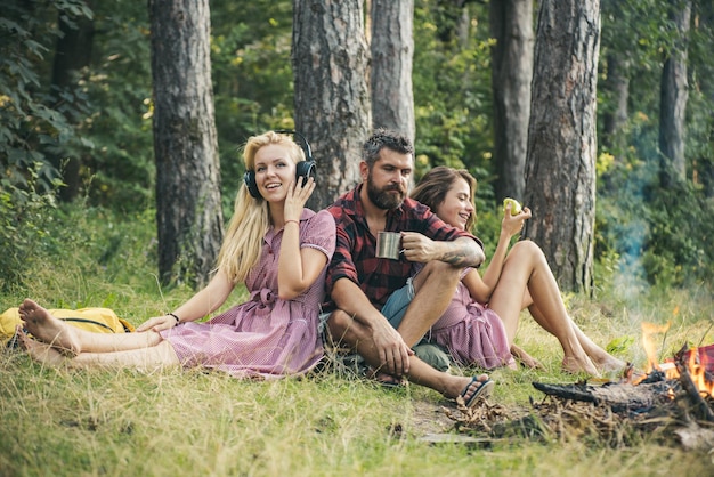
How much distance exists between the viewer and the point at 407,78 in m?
9.52

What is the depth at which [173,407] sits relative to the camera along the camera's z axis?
370 centimetres

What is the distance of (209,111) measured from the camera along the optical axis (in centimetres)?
787

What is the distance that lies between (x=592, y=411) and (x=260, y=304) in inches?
82.4

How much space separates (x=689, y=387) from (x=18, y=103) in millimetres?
6031

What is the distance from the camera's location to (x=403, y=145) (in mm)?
4969

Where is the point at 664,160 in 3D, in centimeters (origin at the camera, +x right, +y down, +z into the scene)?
(575, -146, 1520)

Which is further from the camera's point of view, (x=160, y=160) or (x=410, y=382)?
(x=160, y=160)

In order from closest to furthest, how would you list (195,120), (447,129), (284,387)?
(284,387) → (195,120) → (447,129)

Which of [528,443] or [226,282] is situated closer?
[528,443]

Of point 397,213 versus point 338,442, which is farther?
point 397,213

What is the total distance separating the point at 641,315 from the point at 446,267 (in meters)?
3.50

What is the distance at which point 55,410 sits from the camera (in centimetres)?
363

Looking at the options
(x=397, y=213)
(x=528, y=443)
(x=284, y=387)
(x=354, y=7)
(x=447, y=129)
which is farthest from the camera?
(x=447, y=129)

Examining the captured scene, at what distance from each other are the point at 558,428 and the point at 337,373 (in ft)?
4.90

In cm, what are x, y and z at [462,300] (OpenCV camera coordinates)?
(68, 40, 526)

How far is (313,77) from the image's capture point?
643cm

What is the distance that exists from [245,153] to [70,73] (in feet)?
30.4

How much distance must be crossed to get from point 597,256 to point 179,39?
22.7 ft

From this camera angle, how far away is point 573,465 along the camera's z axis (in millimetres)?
3174

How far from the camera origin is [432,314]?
474 cm

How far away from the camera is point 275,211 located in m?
5.00

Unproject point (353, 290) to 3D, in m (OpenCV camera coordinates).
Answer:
(-0.02, 0.30, 4.62)
